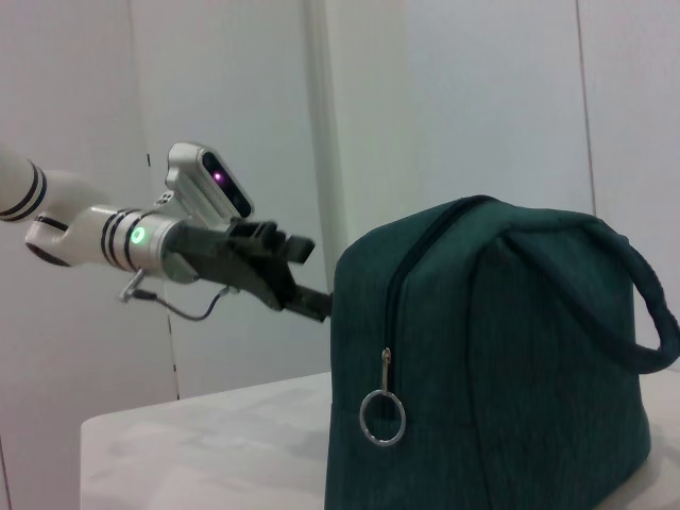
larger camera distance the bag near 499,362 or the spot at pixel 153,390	the spot at pixel 153,390
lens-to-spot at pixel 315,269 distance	56.0 inches
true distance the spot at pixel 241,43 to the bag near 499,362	45.9 inches
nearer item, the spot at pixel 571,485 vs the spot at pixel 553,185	the spot at pixel 571,485
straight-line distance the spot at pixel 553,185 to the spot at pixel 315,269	28.3 inches
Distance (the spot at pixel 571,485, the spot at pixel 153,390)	43.5 inches
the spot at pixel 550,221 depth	15.4 inches
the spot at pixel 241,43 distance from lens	53.5 inches
